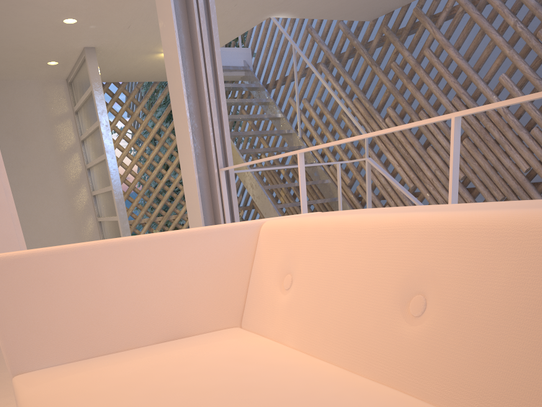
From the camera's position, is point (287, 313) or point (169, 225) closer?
point (287, 313)

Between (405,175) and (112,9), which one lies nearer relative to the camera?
(112,9)

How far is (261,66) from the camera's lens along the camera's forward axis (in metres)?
4.18

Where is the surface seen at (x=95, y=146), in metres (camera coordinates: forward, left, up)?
(3.37, 1.03, 0.31)

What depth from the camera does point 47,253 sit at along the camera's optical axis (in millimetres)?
656

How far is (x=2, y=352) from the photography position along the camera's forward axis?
0.62m

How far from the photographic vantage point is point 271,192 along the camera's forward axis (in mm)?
4136

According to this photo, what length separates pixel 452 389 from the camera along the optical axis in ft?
1.32

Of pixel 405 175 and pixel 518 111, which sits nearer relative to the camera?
pixel 518 111

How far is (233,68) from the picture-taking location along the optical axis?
4112 mm

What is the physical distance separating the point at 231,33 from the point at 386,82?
33.1 inches

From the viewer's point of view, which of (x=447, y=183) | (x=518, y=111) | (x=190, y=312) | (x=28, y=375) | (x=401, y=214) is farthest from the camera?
(x=447, y=183)

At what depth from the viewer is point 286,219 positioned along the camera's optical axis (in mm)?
743

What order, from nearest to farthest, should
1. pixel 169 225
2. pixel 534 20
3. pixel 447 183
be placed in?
pixel 447 183 < pixel 534 20 < pixel 169 225

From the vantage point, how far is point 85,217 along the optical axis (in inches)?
146

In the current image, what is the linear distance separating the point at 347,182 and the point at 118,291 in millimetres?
2807

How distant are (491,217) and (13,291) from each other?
538 millimetres

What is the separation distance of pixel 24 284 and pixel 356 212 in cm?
42

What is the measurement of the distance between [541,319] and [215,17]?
191 cm

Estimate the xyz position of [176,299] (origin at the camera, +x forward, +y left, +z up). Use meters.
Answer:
(0.73, 0.13, -0.13)

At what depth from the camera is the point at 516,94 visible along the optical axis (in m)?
2.52

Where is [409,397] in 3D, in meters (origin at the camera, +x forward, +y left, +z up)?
(0.43, -0.12, -0.16)

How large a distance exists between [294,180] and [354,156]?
2.10ft
